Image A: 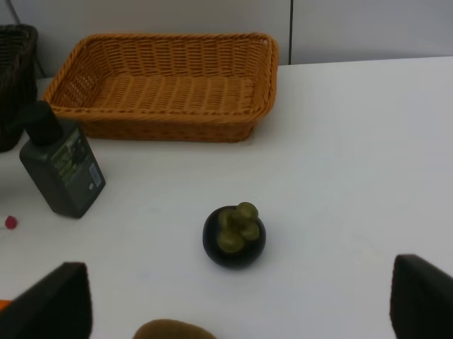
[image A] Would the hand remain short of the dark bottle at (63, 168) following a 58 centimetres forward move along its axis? No
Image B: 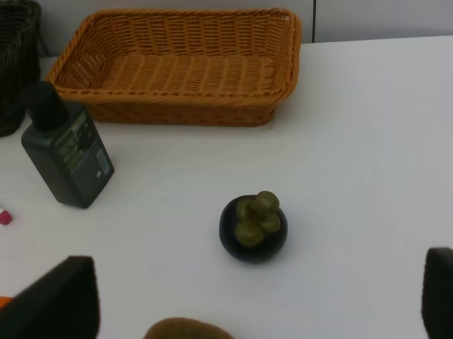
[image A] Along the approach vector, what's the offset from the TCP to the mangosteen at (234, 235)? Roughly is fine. About 25 centimetres.
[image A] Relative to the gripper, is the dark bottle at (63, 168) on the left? Yes
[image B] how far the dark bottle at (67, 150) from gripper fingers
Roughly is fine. 37 centimetres.
